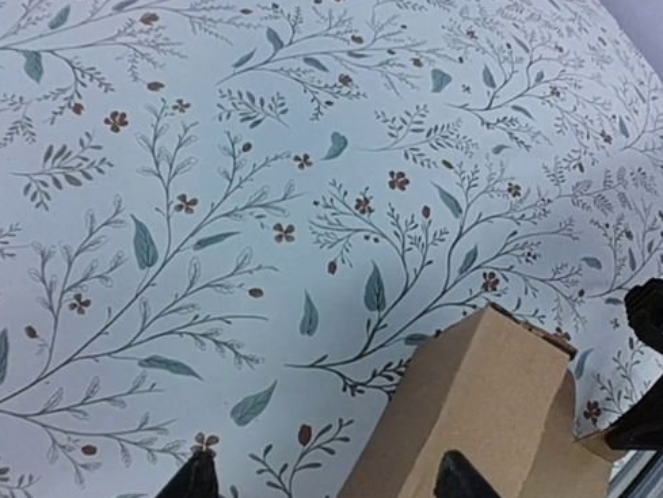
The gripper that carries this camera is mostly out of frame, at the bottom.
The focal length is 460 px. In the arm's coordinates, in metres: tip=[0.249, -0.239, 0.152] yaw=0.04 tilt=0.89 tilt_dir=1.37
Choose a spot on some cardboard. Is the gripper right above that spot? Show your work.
Cardboard: at (486, 390)
Spot straight below the gripper: (248, 450)
Gap right in the picture ≈ 0.084 m
Gap up in the picture ≈ 0.025 m
Picture right, in the arm's axes = (cos(yaw), sin(yaw)) = (cos(0.04), sin(0.04)) = (0.999, 0.040)
Picture up, in the arm's axes = (-sin(yaw), cos(yaw)) = (-0.040, 0.999)
Move = gap right × picture right + gap up × picture up = 0.084 × (0.999, 0.040) + 0.025 × (-0.040, 0.999) = (0.083, 0.028) m
Goal = tip + move = (0.249, -0.239) + (0.083, 0.028) = (0.332, -0.211) m
Length of the move = √(0.083² + 0.028²) = 0.088 m
Lined up (within 0.02 m)? 0.088 ≥ 0.02, so no
